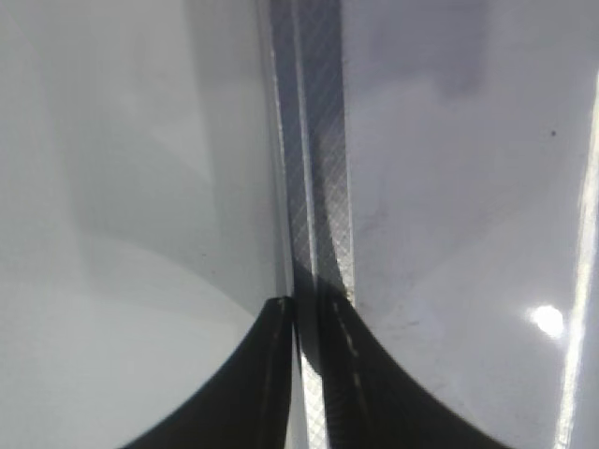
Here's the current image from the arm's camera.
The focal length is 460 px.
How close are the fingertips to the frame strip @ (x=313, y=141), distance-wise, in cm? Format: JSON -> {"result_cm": 5}
